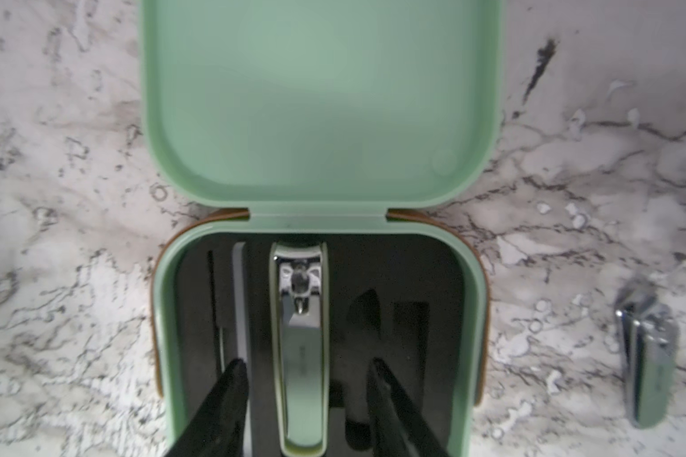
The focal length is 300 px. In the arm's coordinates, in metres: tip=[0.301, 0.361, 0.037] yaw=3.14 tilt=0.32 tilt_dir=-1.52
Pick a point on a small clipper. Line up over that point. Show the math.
Small clipper: pixel (647, 327)
Spot straight below the gripper: (311, 357)
Gap right in the picture ≈ 0.130 m
Gap up in the picture ≈ 0.005 m
Picture right, in the arm's axes = (cos(yaw), sin(yaw)) = (cos(3.14), sin(3.14)) = (-1.000, 0.002)
Picture up, in the arm's axes = (-sin(yaw), cos(yaw)) = (-0.002, -1.000)
Move = gap right × picture right + gap up × picture up = 0.130 × (-1.000, 0.002) + 0.005 × (-0.002, -1.000) = (-0.130, -0.005) m
New position = tip + move = (0.301, 0.361) + (-0.130, -0.005) = (0.171, 0.356) m
Distance to move = √((-0.130)² + (-0.005)²) = 0.130 m
Already lined up (within 0.02 m)? 0.130 ≥ 0.02, so no
